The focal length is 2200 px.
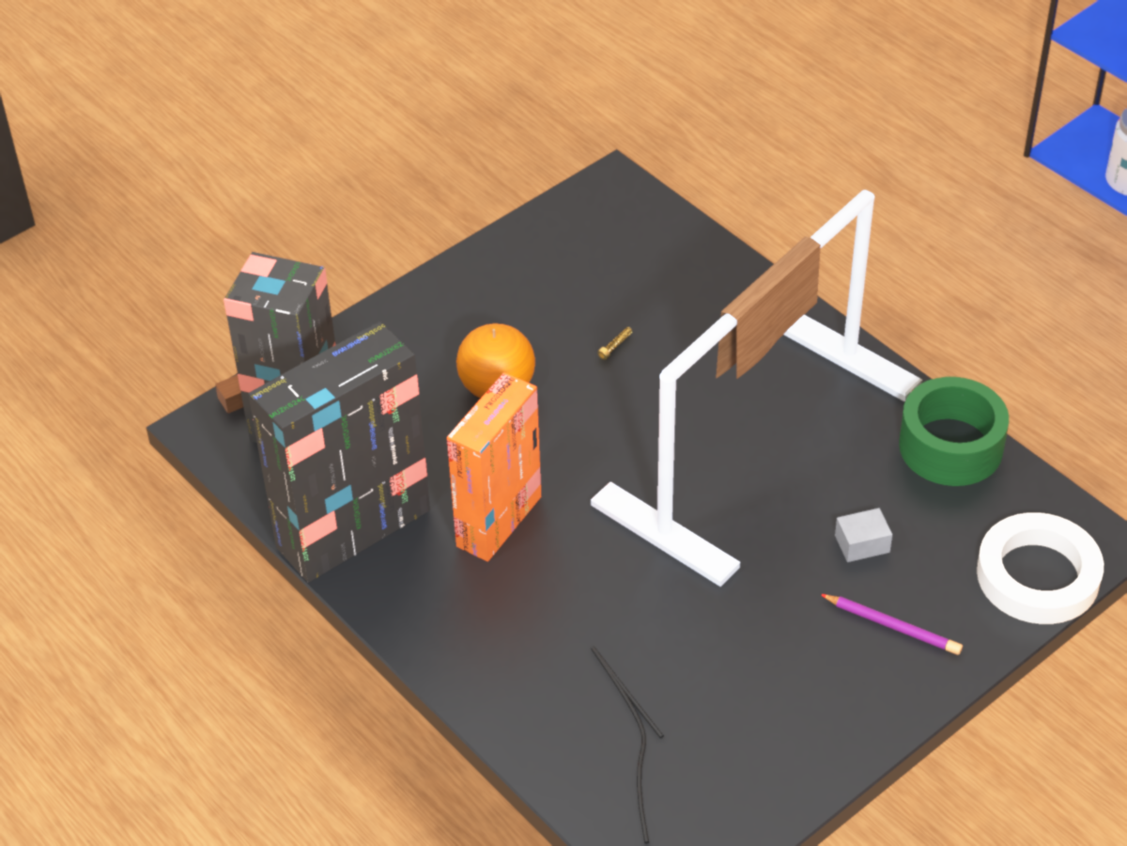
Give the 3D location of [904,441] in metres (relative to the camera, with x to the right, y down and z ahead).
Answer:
(0.339, 0.018, 2.184)

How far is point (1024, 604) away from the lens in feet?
6.714

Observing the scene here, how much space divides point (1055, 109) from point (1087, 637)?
3.492ft

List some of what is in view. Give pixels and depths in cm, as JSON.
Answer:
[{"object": "pen", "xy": [895, 624], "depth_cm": 205.1}]

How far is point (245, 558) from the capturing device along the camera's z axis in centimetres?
295.9

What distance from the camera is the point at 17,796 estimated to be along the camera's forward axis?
2712 mm

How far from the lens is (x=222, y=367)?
10.502 ft

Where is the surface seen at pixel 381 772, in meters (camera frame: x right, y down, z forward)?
(-0.225, 0.432, 2.726)

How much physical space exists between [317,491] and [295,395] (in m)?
0.108

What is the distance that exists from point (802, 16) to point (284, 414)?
2.010m

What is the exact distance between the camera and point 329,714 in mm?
2785

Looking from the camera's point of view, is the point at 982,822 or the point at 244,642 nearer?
the point at 982,822

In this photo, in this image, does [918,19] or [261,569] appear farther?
[918,19]

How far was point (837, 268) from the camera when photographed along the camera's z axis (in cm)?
331.6

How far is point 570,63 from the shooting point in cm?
365.8

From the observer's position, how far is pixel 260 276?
210.3cm

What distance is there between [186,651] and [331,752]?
0.837 ft

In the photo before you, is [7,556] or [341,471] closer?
[341,471]
